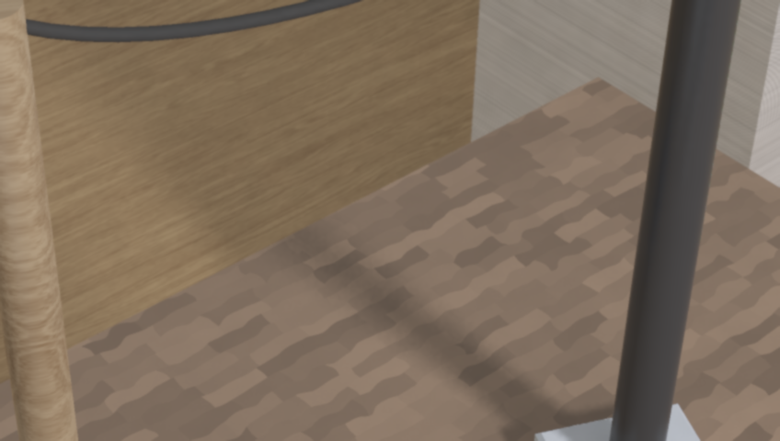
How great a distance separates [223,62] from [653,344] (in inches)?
79.37

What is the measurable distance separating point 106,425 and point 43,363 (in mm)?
181

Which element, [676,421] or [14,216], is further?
[676,421]

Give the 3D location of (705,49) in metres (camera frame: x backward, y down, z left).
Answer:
(-0.606, -0.058, -0.107)

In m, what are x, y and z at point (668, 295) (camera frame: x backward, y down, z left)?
(-0.676, 0.028, -0.105)

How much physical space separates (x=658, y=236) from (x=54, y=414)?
0.746 ft

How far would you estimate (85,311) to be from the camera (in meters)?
2.222

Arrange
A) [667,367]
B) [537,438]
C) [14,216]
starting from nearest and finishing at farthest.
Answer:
[14,216], [667,367], [537,438]

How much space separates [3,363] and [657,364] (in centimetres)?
156.0

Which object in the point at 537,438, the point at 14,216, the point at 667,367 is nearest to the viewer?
the point at 14,216

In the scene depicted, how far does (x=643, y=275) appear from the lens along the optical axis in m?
0.676

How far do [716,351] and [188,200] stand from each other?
1.629 meters

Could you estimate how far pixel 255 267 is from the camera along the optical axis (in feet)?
2.841

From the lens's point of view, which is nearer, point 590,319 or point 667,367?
point 667,367

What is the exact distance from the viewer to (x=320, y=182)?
7.993ft

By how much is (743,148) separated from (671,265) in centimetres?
67.6

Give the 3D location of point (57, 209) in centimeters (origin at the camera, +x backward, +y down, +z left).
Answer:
(-237.9, -1.5, 44.2)

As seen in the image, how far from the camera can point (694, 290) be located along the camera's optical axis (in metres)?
0.860

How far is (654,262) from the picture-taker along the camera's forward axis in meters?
0.668

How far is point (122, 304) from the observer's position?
2.234 metres

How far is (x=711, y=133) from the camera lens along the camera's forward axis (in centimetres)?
63.2

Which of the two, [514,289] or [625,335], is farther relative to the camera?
[514,289]

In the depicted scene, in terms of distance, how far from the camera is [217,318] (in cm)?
83.7
